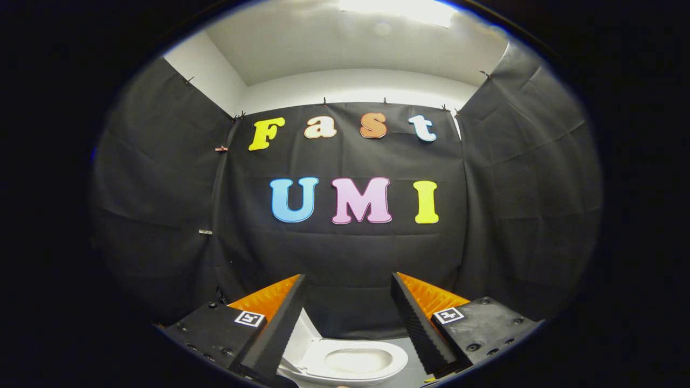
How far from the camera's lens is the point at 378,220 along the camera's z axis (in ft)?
3.50

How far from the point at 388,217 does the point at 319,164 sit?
2.136 feet

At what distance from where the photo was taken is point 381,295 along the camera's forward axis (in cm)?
94.0

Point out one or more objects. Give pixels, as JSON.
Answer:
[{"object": "bright light panel", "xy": [399, 7]}, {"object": "white ceiling", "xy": [345, 48]}]

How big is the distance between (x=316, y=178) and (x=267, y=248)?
64.2 cm

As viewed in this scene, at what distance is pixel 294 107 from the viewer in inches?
60.37

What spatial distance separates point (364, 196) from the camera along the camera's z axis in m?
1.13

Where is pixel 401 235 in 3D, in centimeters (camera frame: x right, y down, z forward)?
(31.8, 24.1, 103.8)

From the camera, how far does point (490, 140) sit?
3.080 ft

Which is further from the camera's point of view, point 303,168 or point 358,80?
point 358,80

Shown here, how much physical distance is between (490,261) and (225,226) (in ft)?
6.16

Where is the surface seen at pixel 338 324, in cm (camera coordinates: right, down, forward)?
(-7.5, 93.5, 89.0)

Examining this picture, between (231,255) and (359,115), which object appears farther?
(359,115)

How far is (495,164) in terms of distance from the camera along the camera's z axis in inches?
35.08

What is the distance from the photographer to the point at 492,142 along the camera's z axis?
0.91m

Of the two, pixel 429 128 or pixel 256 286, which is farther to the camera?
pixel 429 128

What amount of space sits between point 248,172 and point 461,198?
5.471ft

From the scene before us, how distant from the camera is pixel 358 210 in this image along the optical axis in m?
1.09
